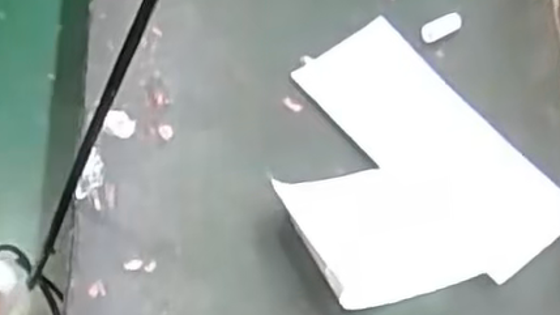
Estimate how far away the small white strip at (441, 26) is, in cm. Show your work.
Endpoints: (420, 37), (462, 19)
Real size ≈ 3.7 cm
Size in the image = sqrt((462 - 420)^2 + (37 - 19)^2) = 46 px
Focal length ≈ 860 px
Depth = focal length * real size / size in the image = 860 * 3.7 / 46 = 69.2 cm
